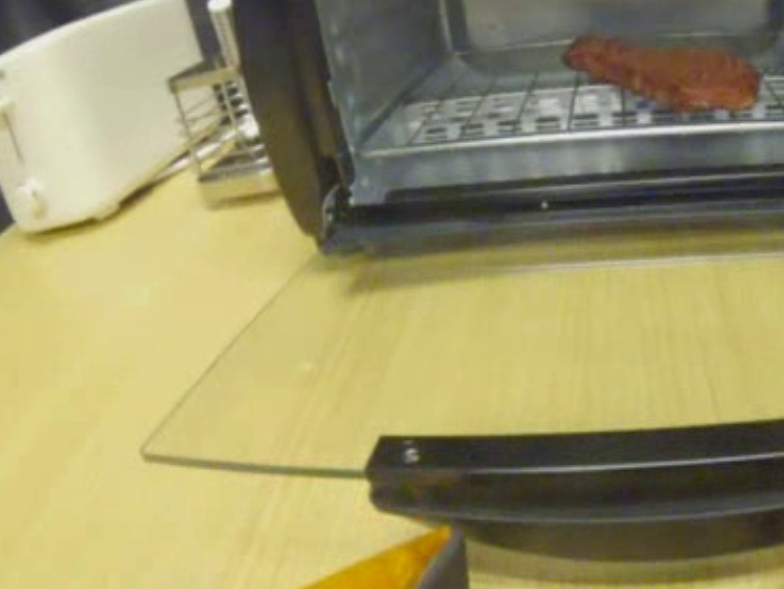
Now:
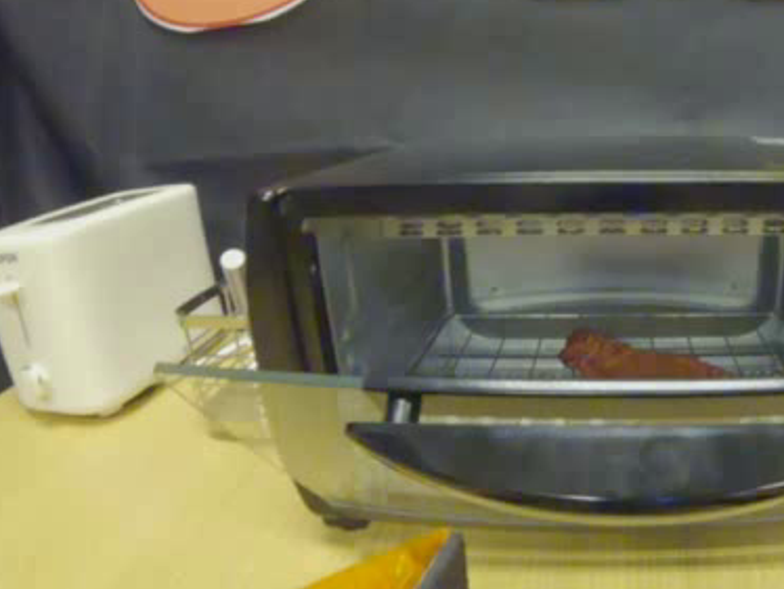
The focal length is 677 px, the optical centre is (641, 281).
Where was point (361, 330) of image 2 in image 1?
[350, 29]
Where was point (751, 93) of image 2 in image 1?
out of view
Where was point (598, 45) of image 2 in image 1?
out of view
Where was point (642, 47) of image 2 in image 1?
out of view
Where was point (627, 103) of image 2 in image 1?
out of view
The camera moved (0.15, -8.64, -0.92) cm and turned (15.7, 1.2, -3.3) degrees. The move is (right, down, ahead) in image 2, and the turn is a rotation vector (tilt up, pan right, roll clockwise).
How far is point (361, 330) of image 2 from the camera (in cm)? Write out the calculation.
In image 1: (350, 29)
Lens distortion: too large to triangulate
Depth ≈ 29.7 cm
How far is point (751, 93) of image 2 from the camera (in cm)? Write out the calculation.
In image 1: out of view, so can't triangulate
Depth ≈ 61.9 cm
